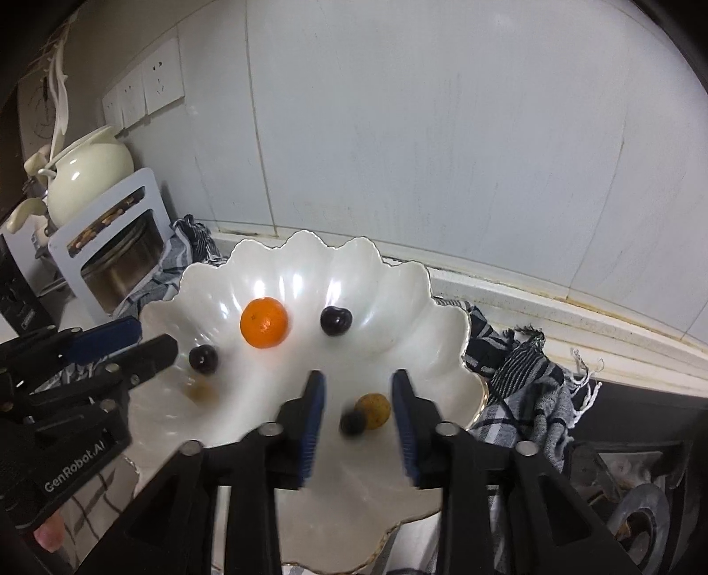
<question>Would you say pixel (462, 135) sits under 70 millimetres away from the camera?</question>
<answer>no</answer>
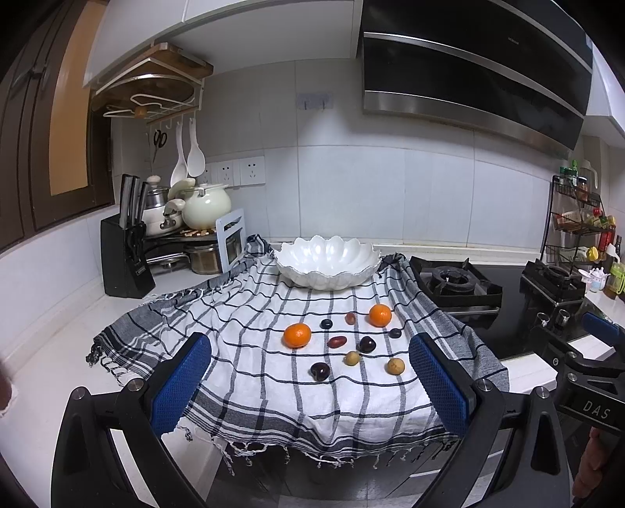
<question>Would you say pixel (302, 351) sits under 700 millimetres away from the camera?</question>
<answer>yes</answer>
